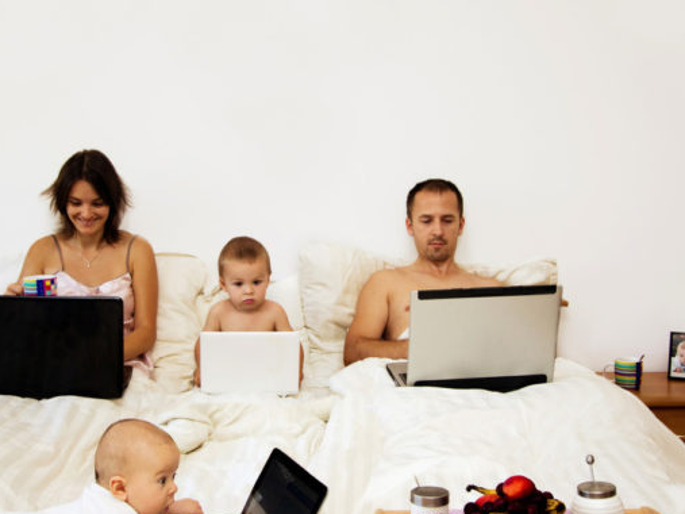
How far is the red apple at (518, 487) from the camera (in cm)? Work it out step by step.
Edge pixels: (500, 487), (535, 487)
Physical size ≈ 5.4 cm
Apparent size = 535 − 500 = 35 px
Focal length ≈ 810 px
Depth = focal length × physical size / apparent size = 810 × 5.4 / 35 = 125.0 cm
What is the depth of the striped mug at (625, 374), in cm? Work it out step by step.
Edge pixels: (631, 357), (631, 391)
Physical size ≈ 10.7 cm
Apparent size = 391 − 357 = 34 px
Depth = focal length × physical size / apparent size = 810 × 10.7 / 34 = 254.9 cm
